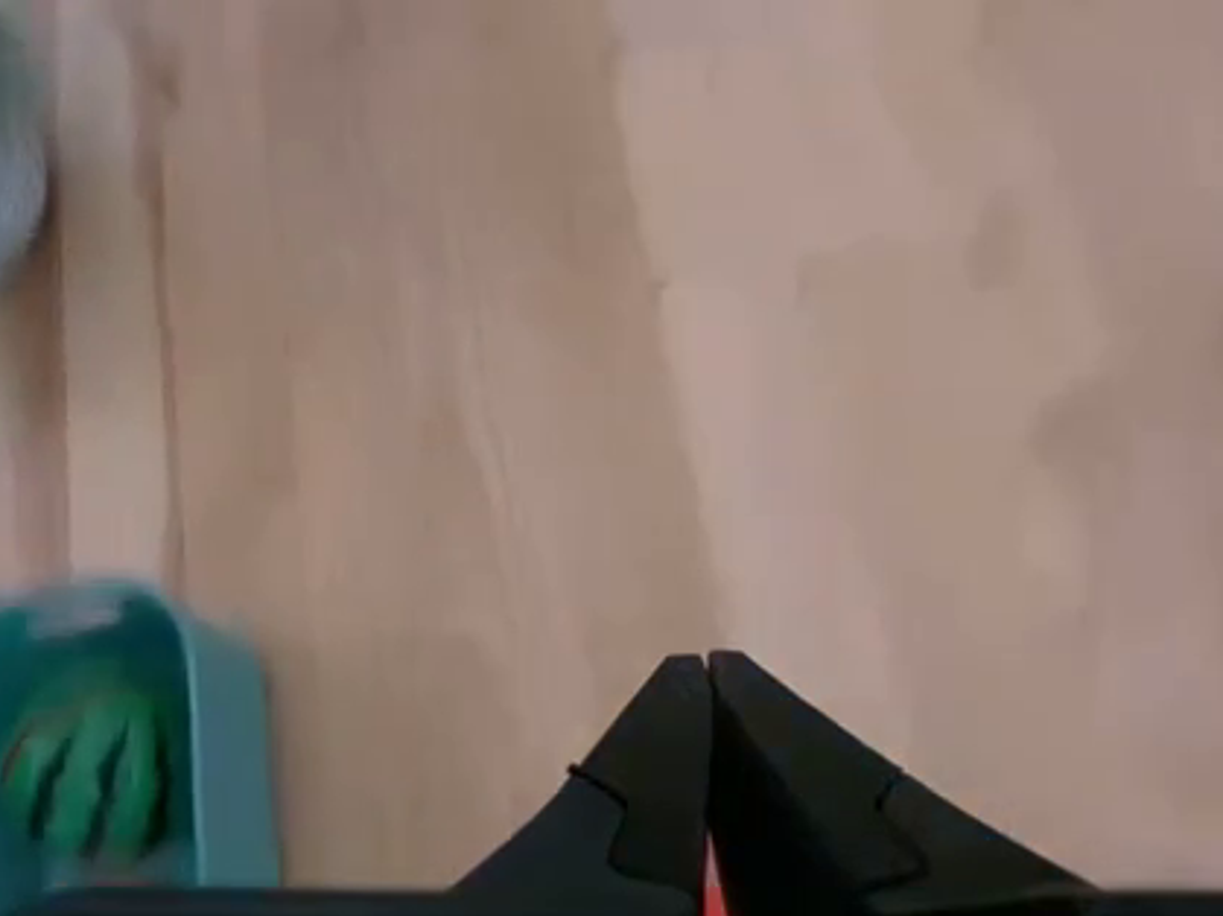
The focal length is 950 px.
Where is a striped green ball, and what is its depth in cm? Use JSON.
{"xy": [89, 748], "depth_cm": 26.9}
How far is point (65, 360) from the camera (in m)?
0.365
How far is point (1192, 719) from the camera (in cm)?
26.7
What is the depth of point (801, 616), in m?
0.293
